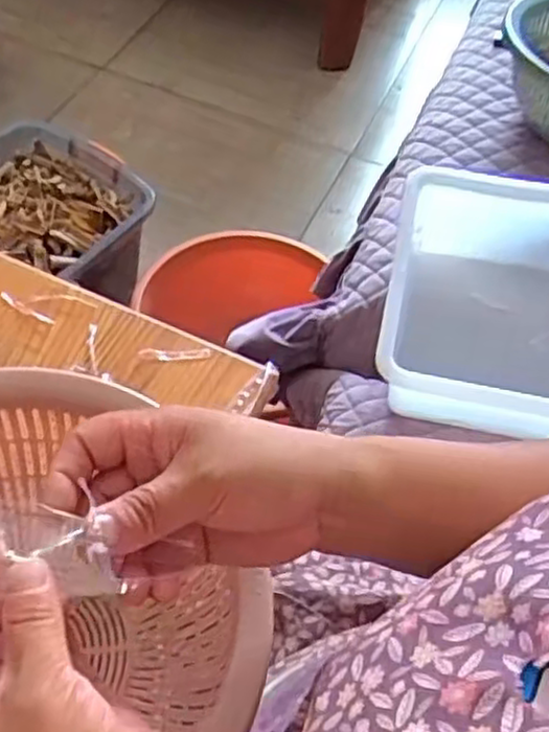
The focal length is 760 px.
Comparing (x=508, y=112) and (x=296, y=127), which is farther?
(x=296, y=127)

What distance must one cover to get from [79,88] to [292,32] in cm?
49.2

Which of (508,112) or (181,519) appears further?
(508,112)

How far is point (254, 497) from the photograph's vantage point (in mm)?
333

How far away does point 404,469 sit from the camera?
0.363 meters

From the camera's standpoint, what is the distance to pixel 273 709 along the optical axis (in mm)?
415

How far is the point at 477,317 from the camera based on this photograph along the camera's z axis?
790 mm

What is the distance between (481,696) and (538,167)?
2.575 feet

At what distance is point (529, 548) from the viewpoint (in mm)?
292

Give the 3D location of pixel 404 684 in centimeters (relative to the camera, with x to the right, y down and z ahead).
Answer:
(4.6, 11.5, 27.2)

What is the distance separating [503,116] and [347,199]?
0.562 meters

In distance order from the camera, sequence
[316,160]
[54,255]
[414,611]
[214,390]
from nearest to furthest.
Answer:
[414,611]
[214,390]
[54,255]
[316,160]

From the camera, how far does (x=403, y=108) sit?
5.576 feet

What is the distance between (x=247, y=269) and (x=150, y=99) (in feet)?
1.880

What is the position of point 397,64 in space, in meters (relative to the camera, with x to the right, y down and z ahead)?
(0.276, -0.680, 1.772)

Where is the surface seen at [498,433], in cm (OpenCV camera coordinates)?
(20.8, 6.4, 72.2)

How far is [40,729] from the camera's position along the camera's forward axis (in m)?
0.254

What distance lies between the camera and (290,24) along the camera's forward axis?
1.758 metres

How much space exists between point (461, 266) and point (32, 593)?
0.628 metres

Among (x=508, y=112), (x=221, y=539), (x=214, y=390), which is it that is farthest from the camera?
(x=508, y=112)

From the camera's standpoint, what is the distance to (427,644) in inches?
11.12

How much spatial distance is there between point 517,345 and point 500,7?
24.08 inches

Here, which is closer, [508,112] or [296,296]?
[508,112]
